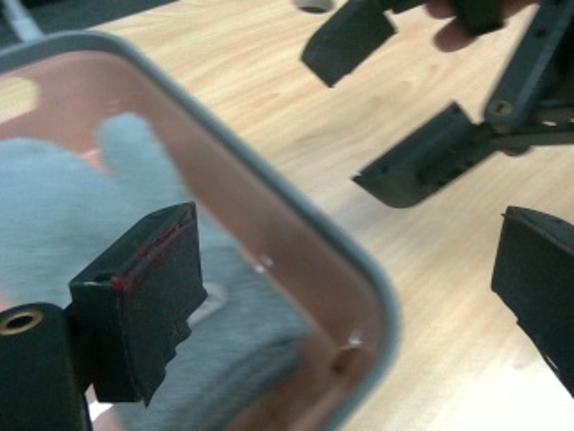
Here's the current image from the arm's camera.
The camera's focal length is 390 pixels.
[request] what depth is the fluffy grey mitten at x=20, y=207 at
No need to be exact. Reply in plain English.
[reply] That's 20 cm.
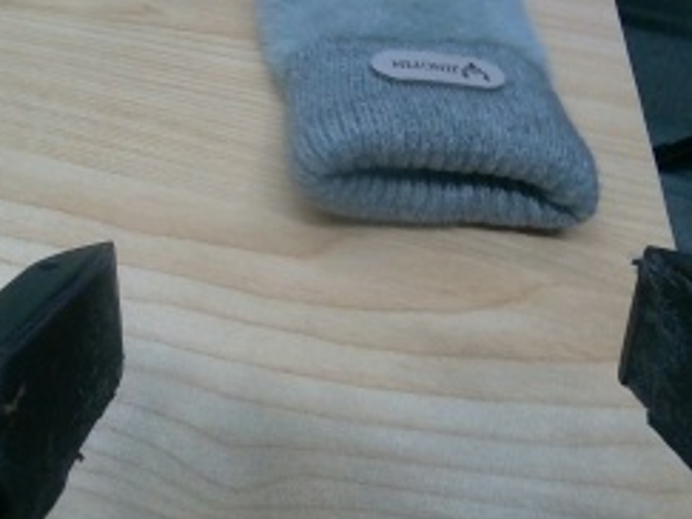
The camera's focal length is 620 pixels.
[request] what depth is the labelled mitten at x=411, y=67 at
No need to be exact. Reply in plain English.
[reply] That's 17 cm.
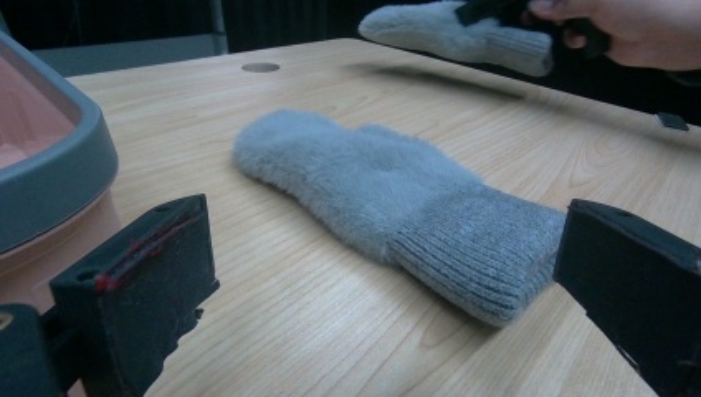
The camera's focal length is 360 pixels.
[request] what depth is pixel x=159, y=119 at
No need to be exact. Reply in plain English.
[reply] That's 32 cm.
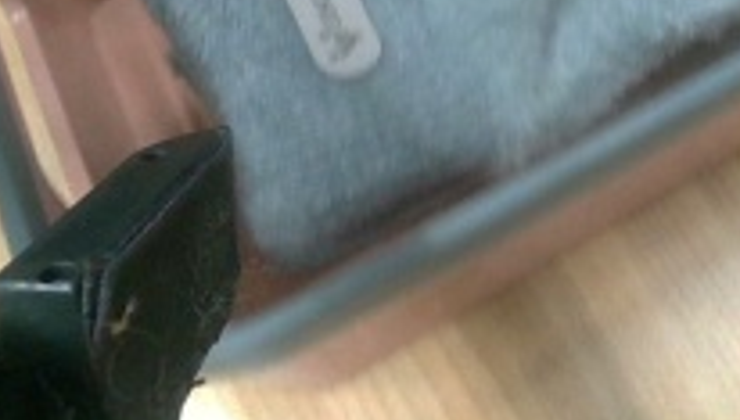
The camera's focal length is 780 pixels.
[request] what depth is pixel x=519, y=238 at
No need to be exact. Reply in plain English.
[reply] That's 18 cm.
